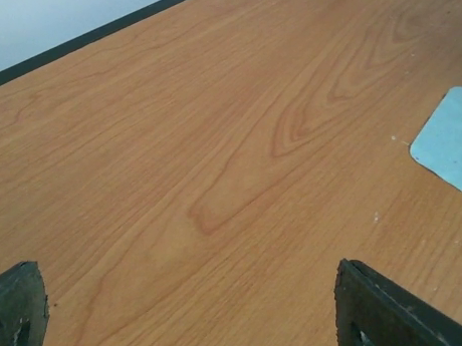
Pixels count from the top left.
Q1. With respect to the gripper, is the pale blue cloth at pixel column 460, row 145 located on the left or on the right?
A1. right

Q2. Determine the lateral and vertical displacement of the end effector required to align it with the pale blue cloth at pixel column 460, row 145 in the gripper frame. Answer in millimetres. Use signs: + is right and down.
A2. (244, 77)

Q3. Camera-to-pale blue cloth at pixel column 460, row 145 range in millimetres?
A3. 349

